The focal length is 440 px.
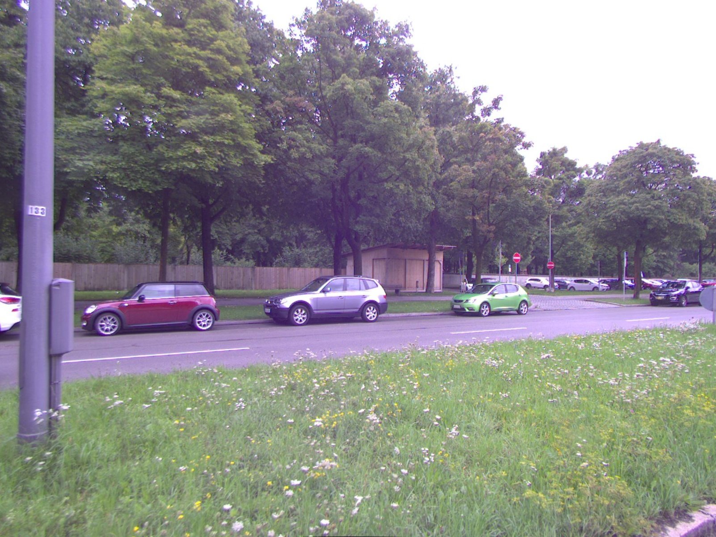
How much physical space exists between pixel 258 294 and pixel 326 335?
564 inches

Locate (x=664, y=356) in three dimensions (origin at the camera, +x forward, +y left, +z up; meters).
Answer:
(6.21, -4.29, -1.19)

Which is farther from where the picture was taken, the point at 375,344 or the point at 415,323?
the point at 415,323

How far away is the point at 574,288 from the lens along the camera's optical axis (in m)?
40.6

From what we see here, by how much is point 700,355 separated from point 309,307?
10523mm

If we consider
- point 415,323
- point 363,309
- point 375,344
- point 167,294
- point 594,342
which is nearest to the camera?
point 594,342

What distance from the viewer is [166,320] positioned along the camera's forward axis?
487 inches

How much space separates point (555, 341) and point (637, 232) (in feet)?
99.0

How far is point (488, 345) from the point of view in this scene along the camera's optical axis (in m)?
7.64

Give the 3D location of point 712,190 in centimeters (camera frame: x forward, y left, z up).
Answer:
(3551, -2827, 599)

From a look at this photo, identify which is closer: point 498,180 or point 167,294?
point 167,294

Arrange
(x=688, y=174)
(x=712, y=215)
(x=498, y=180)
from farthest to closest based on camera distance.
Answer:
(x=712, y=215) → (x=688, y=174) → (x=498, y=180)

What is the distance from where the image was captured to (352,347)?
8.99 meters

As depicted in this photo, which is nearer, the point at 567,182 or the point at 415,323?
the point at 415,323

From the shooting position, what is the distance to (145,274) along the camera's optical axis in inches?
1238

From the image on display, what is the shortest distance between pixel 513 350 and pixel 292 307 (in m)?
8.72

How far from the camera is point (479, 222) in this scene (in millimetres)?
23373

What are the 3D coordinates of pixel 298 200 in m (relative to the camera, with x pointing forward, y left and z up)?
(22.69, 3.07, 3.39)

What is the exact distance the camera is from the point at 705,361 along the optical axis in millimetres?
5985

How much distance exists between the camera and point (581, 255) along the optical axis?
245 ft

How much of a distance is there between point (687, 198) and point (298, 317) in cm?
2791

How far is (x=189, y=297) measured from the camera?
12.7 m

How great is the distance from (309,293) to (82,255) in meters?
23.0
